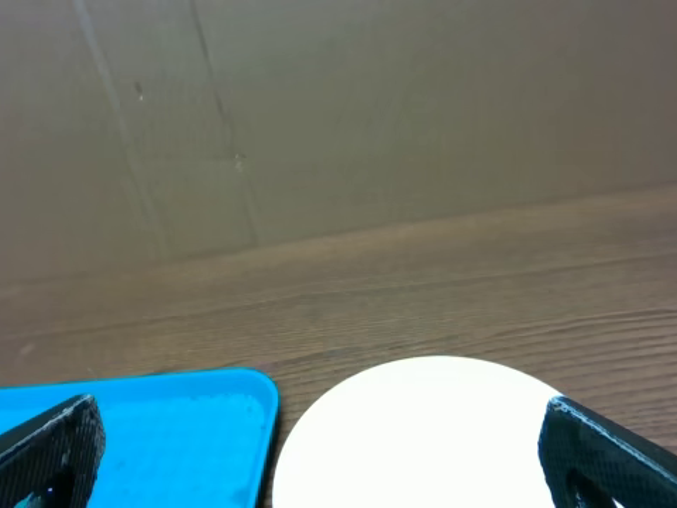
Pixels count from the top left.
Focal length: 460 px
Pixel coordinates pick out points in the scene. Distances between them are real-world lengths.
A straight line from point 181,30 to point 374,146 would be twenty-seven centimetres long.
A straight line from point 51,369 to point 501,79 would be fifty-nine centimetres long.
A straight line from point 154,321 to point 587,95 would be fifty-six centimetres long.
